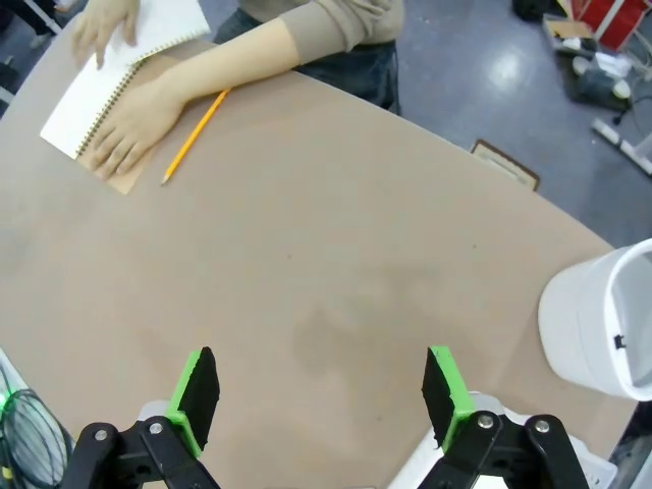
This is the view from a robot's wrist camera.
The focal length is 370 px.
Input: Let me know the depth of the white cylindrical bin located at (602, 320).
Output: 23.1 centimetres
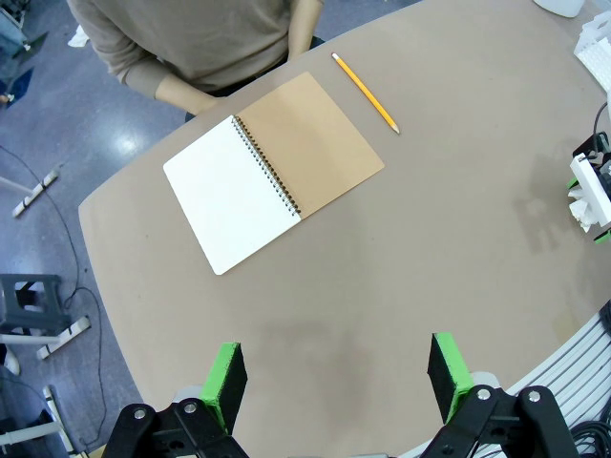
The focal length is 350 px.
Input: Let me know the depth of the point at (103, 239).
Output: 52.6 centimetres
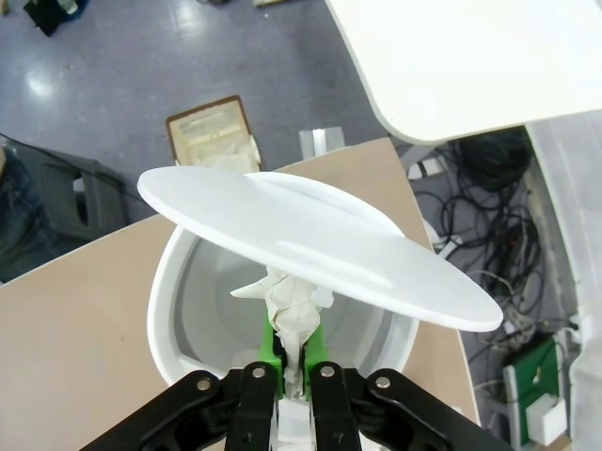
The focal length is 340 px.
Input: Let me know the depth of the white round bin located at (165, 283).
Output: 16.0 centimetres
